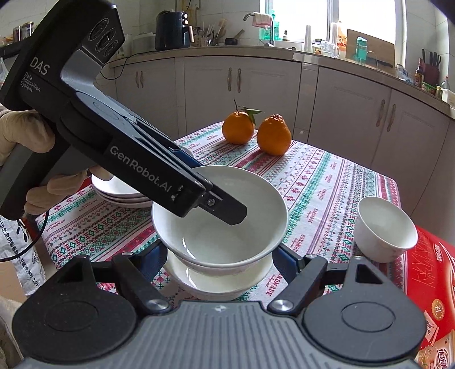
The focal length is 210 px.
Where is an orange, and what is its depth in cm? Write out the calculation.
Location: (273, 136)
Opposite edges: (264, 119), (282, 154)
Size in the image = √((282 - 264)² + (154 - 119)²) = 39 px
Actual size ≈ 8.8 cm
Depth = focal length · actual size / size in the image = 210 · 8.8 / 39 = 47.4 cm
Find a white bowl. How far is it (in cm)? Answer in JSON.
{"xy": [384, 232], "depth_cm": 25.6}
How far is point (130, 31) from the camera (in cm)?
142.8
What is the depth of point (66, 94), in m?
0.077
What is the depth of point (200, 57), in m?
1.091
